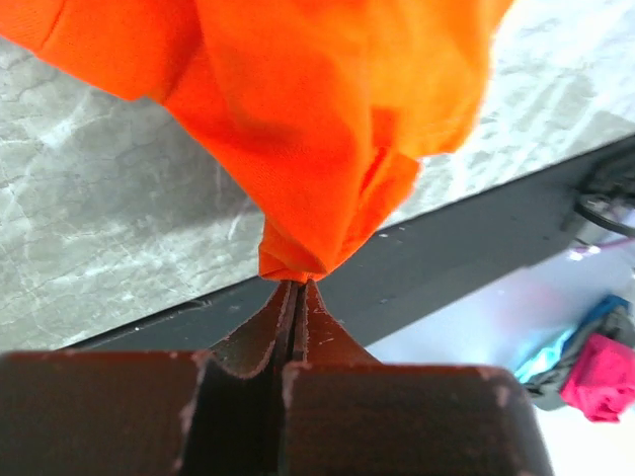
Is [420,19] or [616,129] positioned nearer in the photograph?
[420,19]

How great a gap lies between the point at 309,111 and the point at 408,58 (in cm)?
5.3

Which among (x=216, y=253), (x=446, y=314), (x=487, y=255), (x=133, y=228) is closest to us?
(x=133, y=228)

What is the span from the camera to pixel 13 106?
0.107 meters

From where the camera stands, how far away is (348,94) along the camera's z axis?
4.65 inches

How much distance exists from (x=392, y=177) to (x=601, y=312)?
67.6 cm

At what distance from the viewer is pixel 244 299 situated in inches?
8.10

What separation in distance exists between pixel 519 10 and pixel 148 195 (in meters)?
0.174

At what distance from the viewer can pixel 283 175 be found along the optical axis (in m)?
0.121

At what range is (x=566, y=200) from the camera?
0.322m

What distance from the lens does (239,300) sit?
0.671 ft

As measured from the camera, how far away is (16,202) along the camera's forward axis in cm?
12.3

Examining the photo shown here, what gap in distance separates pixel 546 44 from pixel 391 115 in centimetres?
10.2

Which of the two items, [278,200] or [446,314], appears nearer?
[278,200]

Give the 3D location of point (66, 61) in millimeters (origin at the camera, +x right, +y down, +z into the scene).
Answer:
(-60, -42, 94)

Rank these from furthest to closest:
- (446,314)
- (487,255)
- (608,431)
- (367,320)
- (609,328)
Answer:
1. (608,431)
2. (609,328)
3. (446,314)
4. (487,255)
5. (367,320)

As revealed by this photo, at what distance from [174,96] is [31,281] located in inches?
3.48

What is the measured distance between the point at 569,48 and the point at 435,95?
0.333 feet

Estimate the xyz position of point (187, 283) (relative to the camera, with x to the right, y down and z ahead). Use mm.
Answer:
(-59, 21, 181)

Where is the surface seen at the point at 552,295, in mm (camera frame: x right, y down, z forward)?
(292, 71, 489)

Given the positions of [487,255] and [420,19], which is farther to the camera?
[487,255]

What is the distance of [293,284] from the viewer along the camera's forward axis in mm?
134

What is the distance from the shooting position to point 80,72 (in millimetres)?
97
